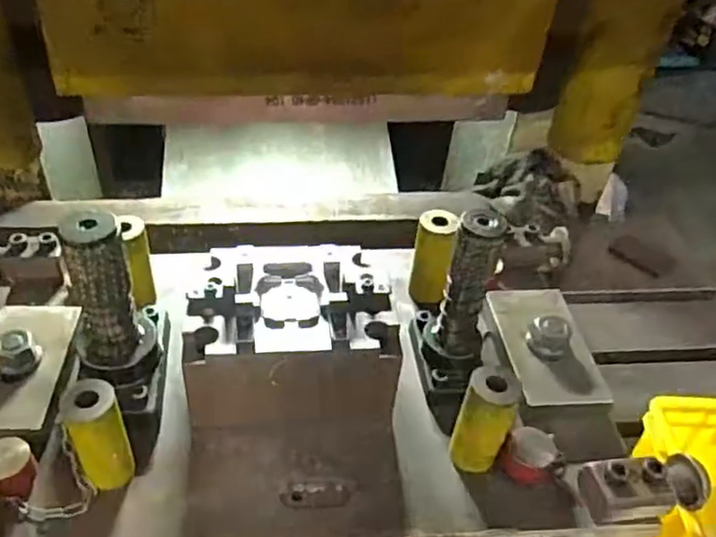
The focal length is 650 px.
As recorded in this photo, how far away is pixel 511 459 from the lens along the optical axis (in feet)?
1.819

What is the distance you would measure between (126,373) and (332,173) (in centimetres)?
81.2

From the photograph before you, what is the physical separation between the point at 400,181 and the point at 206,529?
911 mm

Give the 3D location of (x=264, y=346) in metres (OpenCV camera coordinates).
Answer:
(-0.076, 0.064, 0.520)

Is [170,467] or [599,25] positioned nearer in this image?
[599,25]

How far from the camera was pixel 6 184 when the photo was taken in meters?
0.928

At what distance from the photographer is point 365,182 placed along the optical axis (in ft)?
4.187

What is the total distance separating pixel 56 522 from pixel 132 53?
0.378 meters

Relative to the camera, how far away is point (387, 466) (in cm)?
55.2

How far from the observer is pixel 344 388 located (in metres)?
0.544

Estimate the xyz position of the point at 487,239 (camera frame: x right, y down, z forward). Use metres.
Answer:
(0.101, -0.021, 0.535)

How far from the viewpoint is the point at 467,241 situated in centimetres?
54.0

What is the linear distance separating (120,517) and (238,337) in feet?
0.570

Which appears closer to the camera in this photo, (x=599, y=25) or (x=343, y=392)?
(x=599, y=25)

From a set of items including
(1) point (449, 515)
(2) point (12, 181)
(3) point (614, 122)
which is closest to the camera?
(3) point (614, 122)

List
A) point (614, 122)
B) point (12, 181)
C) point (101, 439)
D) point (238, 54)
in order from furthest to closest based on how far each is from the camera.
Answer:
point (12, 181), point (101, 439), point (614, 122), point (238, 54)

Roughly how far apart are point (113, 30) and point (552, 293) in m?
0.532

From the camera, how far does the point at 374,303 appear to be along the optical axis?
56.3 centimetres

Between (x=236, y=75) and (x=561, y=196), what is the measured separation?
74.9cm

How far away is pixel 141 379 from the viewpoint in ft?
1.826

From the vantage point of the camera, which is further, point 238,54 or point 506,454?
point 506,454

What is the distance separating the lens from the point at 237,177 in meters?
1.271

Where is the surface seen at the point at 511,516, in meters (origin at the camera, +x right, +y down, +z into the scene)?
(0.128, 0.210, 0.543)
